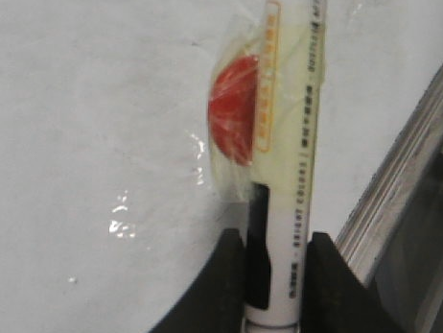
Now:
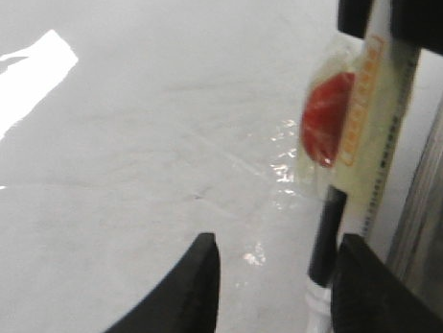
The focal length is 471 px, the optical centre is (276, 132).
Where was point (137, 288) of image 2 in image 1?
[110, 128]
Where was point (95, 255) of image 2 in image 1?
[64, 79]
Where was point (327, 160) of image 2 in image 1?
moved
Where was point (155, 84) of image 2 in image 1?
out of view
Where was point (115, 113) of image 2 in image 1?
out of view
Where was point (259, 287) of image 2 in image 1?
hidden
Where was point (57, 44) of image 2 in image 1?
out of view
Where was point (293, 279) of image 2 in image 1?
hidden
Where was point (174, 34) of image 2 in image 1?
out of view
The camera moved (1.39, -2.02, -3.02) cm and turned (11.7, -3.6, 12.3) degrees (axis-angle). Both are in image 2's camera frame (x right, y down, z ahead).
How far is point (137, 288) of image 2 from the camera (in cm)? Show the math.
Match in image 1: (110, 128)
Lens distortion: small
Without the rotation = (110, 128) rotated by (-11.7, 3.6, -12.3) degrees = (152, 257)
Shift in y = 257 - 288 = -31 px
Pixels from centre = 257 - 132 = 125 px
Depth = (focal length · move down - pixels from centre · move ahead) / shift = (471 · (-2.02) - 125 · (-3.02)) / (-31) = (-951.42 - (-377.5)) / (-31) = -573.92 / (-31) = 18.5 cm
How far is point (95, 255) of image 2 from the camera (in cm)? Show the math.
Match in image 1: (64, 79)
Lens distortion: small
Without the rotation = (64, 79) rotated by (-11.7, 3.6, -12.3) degrees = (101, 217)
Shift in y = 217 - 255 = -38 px
Pixels from centre = 217 - 132 = 85 px
Depth = (focal length · move down - pixels from centre · move ahead) / shift = (471 · (-2.02) - 85 · (-3.02)) / (-38) = (-951.42 - (-256.7)) / (-38) = -694.72 / (-38) = 18.3 cm
